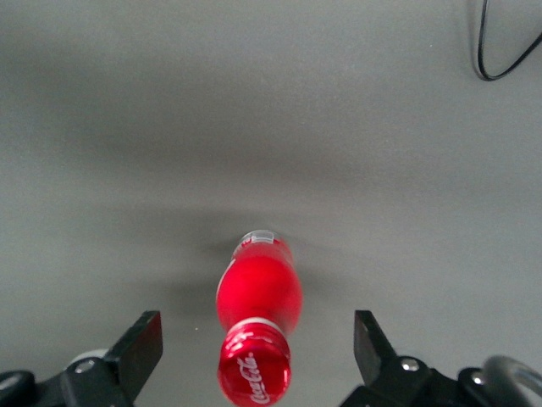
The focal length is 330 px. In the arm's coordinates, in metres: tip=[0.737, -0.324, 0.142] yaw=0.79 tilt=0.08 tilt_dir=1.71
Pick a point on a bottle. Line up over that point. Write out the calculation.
Bottle: pixel (258, 292)
Spot straight below the gripper: (254, 316)
Error right in the image ≈ 0.002 m
Error up in the image ≈ 0.009 m
Image right, in the arm's axes = (cos(yaw), sin(yaw)) = (cos(0.79), sin(0.79)) = (0.704, 0.710)
Image up, in the arm's axes = (-sin(yaw), cos(yaw)) = (-0.710, 0.704)
Move = error right · image right + error up · image up = 0.002 · (0.704, 0.710) + 0.009 · (-0.710, 0.704) = (-0.005, 0.008) m
Target = tip + move = (0.737, -0.324) + (-0.005, 0.008) = (0.732, -0.316) m
Distance to move = √((-0.005)² + 0.008²) = 0.009 m
Lined up already (within 0.02 m)? 0.009 < 0.02, so yes
